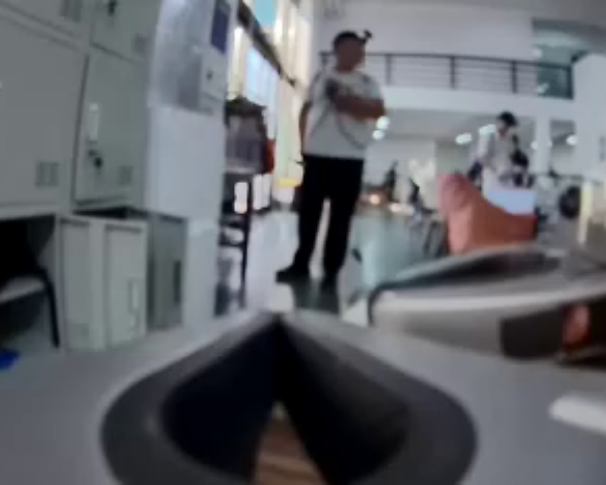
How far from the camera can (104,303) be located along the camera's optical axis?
0.77m

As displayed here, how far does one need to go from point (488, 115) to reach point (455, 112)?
0.72m

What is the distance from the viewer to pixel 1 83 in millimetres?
432

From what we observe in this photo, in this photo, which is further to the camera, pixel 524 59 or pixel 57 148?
pixel 524 59

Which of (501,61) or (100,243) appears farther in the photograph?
(501,61)

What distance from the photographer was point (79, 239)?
0.72 m

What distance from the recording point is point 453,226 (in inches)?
92.22

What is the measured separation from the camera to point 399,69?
543.7cm

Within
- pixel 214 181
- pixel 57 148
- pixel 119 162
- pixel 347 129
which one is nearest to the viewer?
pixel 57 148

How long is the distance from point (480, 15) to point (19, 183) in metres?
7.74

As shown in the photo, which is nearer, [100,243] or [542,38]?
[100,243]

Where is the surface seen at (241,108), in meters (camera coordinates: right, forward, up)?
(-0.533, 2.504, 1.155)

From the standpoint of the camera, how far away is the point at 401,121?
5760 mm

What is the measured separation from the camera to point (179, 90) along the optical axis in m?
1.20

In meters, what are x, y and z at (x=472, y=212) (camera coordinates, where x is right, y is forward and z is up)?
(1.208, 2.121, 0.171)

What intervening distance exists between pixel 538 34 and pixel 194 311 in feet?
26.38

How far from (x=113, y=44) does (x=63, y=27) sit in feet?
0.62

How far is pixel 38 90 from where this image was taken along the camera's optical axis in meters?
0.53

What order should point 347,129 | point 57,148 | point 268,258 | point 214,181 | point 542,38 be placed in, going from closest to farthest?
point 57,148, point 214,181, point 347,129, point 268,258, point 542,38

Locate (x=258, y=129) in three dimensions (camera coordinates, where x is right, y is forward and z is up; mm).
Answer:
(-391, 2598, 988)

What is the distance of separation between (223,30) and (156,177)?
1777 mm

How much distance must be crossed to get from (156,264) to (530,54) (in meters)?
7.73

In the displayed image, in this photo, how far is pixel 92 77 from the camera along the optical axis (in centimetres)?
66.7
